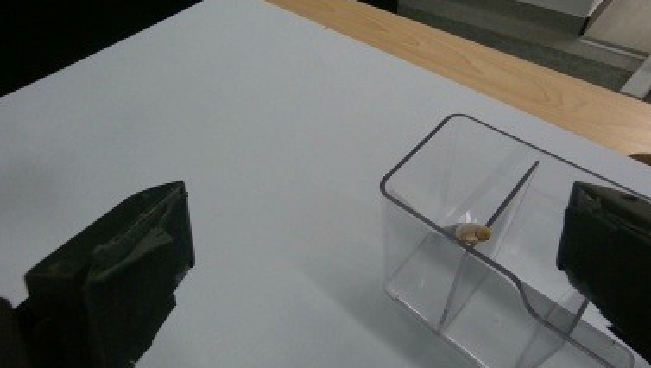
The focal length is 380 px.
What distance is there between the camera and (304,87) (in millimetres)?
369

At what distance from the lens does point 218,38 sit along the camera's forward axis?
0.448m

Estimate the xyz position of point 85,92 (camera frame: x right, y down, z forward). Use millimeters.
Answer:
(-261, -100, 412)

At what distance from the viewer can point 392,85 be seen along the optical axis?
353 mm

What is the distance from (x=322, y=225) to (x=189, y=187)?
0.386 ft

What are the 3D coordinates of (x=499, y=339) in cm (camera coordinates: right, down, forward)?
(7.8, 7.0, 16.7)

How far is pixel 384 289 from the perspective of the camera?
0.232 meters

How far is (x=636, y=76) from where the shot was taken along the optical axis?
1.175 metres

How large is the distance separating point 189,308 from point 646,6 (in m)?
1.993

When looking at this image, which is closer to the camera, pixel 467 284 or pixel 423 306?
pixel 467 284

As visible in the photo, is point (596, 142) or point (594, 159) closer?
point (594, 159)

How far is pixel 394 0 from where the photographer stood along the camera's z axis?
130.8 centimetres

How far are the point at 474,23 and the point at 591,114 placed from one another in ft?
4.685

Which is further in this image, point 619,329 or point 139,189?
point 139,189

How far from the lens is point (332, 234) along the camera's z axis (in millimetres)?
261

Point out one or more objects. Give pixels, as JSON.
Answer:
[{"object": "organizer box", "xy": [491, 256]}]

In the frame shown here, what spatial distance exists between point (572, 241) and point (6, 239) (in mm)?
371

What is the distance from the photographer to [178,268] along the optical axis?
8.2cm
